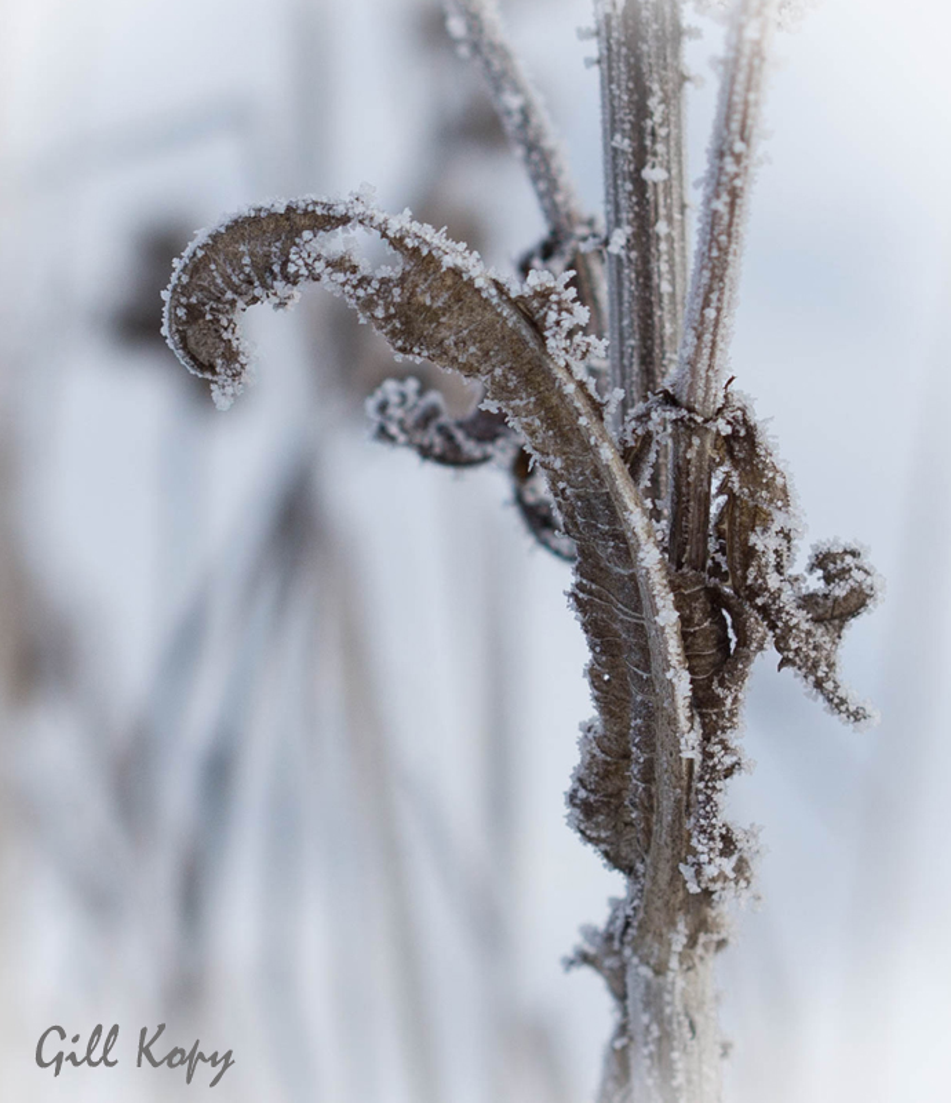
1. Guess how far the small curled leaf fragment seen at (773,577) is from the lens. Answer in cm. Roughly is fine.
Approx. 9 cm
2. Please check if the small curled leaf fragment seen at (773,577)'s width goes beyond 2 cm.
Nope
